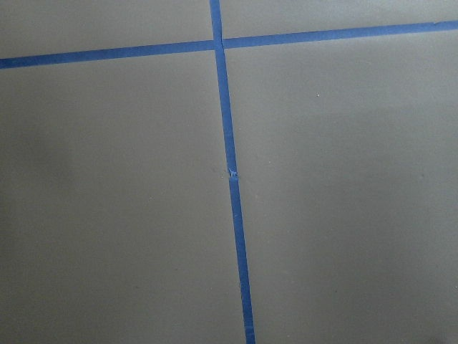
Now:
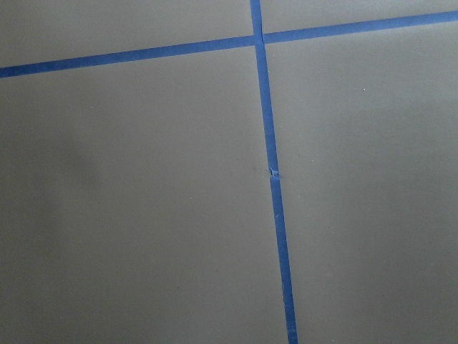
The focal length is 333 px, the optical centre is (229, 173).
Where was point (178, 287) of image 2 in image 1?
[137, 286]
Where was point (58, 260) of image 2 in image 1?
[13, 260]
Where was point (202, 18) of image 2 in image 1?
[164, 21]
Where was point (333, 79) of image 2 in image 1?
[289, 85]
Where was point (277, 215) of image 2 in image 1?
[235, 214]
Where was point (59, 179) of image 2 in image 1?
[15, 178]
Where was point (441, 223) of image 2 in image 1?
[388, 223]
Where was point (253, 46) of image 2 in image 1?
[213, 51]
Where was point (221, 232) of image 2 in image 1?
[180, 231]
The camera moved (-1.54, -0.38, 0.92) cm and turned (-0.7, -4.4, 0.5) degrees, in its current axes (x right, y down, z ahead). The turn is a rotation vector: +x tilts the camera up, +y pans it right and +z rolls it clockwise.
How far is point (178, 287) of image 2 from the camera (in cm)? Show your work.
Match in image 1: (137, 286)
Lens distortion: small
Without the rotation = (137, 286) rotated by (0.7, 4.4, -0.5) degrees = (165, 280)
Shift in x = 165 - 178 = -13 px
Pixels from centre = 165 - 229 = -64 px
Depth = (focal length * move right - pixels from centre * move ahead) / shift = (333 * (-1.54) - (-64) * 0.92) / (-13) = (-512.82 - (-58.88)) / (-13) = -453.94 / (-13) = 34.9 cm
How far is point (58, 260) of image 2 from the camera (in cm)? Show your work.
Match in image 1: (13, 260)
Lens distortion: small
Without the rotation = (13, 260) rotated by (0.7, 4.4, -0.5) degrees = (49, 254)
Shift in x = 49 - 58 = -9 px, too small to triangulate
Depth ~ 34.3 cm
